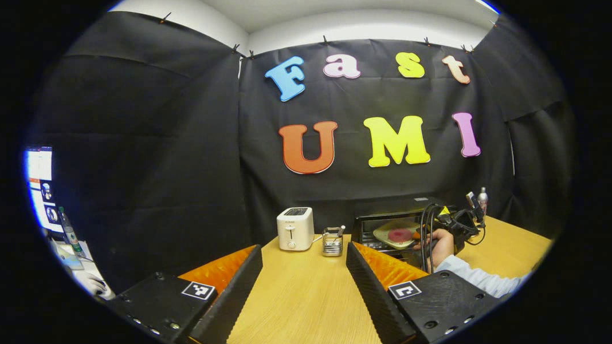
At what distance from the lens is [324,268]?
47.9 centimetres

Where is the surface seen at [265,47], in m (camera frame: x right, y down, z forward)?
(-0.375, -1.289, 1.272)

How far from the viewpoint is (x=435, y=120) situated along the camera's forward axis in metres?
0.785

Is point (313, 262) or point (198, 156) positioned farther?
point (198, 156)

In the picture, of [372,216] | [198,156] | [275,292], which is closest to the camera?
[275,292]

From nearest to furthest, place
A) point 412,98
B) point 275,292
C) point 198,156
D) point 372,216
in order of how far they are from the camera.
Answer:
point 275,292 < point 372,216 < point 198,156 < point 412,98

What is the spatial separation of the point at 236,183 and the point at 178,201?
1.097ft

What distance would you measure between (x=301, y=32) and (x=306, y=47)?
52.0 centimetres

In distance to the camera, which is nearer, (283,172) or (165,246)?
(165,246)

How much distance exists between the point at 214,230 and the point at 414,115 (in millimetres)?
1209

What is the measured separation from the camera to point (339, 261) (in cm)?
51.3

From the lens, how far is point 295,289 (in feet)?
1.219

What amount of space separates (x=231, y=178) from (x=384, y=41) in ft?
4.597

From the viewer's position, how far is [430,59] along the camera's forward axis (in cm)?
78.5

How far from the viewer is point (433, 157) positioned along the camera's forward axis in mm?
777

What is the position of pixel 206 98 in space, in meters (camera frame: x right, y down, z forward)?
(-0.490, -0.407, 0.738)

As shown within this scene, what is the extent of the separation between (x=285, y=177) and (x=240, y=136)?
1.182 feet

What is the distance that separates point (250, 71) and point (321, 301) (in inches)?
52.67

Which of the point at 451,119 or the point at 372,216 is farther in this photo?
the point at 451,119

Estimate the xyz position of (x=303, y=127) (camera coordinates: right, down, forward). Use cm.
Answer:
(-1.0, -25.9, 92.4)

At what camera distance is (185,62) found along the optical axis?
0.593m

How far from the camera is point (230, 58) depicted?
868mm

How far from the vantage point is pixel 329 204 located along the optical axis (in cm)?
87.0
